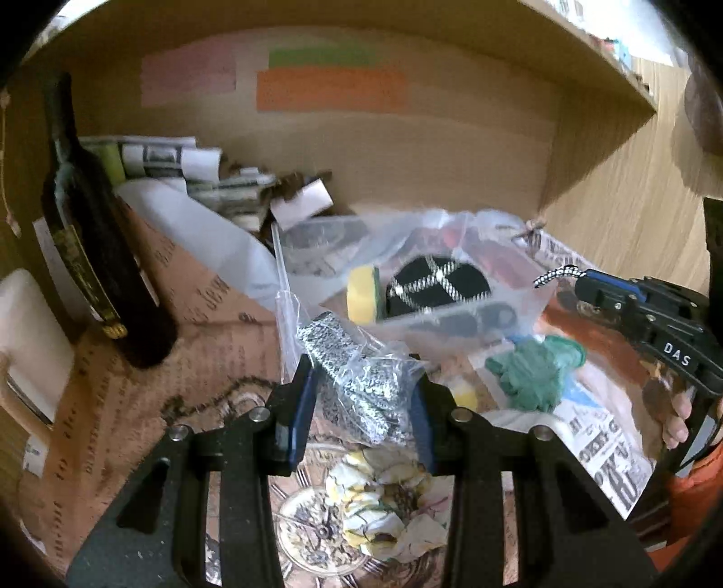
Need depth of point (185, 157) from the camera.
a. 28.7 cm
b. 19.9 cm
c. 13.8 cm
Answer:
b. 19.9 cm
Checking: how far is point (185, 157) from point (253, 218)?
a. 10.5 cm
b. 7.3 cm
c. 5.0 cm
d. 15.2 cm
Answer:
a. 10.5 cm
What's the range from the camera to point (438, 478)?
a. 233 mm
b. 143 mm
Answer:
b. 143 mm
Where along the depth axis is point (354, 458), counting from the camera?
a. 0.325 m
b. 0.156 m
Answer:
b. 0.156 m
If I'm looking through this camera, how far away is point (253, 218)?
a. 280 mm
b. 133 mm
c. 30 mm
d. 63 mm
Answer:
a. 280 mm
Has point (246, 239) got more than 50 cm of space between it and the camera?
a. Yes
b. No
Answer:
b. No
